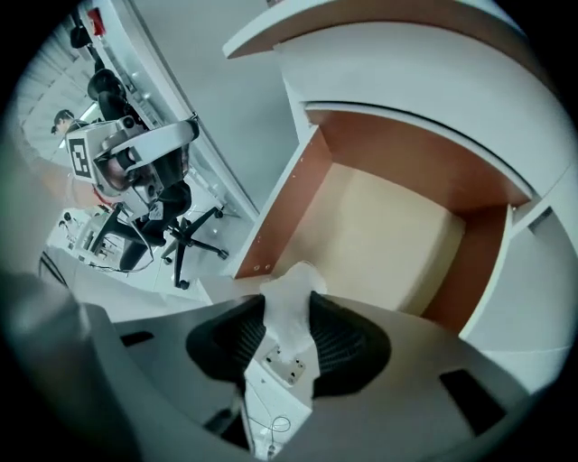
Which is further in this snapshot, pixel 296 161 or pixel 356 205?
pixel 356 205

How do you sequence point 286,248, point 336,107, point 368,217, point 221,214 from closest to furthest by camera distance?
1. point 336,107
2. point 368,217
3. point 286,248
4. point 221,214

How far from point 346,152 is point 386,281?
0.221 meters

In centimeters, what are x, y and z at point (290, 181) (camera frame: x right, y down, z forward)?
(0.3, -7.0, 19.5)

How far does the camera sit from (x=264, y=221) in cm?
19.6

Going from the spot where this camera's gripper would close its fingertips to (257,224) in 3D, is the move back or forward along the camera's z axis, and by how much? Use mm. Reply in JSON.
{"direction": "forward", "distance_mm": 93}

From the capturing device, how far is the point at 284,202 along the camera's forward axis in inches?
8.14

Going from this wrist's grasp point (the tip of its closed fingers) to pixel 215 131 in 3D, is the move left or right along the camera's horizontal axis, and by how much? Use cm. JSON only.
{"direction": "left", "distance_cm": 24.1}

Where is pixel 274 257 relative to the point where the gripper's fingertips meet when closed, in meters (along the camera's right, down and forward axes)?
(-0.020, 0.000, 0.148)

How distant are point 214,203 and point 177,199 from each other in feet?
1.378

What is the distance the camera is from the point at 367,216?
211 millimetres

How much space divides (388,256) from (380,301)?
2.88 inches

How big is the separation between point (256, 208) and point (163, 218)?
50.1 centimetres

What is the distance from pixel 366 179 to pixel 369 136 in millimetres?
86

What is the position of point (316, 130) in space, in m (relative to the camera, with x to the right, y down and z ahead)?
(0.043, -0.152, 0.181)

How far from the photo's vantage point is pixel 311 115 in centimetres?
16.3

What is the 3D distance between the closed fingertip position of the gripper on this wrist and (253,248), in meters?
0.111

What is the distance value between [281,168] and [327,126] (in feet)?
1.902

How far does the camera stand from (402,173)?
0.171 meters

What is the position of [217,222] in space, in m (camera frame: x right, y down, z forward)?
(-0.518, -0.052, 0.931)

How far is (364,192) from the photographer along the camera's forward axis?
0.719 feet

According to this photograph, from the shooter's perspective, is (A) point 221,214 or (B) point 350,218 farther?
(A) point 221,214

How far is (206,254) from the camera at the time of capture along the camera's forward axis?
0.841m

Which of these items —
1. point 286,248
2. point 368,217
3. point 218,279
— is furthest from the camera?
point 286,248

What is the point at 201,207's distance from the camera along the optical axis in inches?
41.28

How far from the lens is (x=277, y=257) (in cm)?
26.3

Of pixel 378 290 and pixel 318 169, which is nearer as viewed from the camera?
pixel 378 290
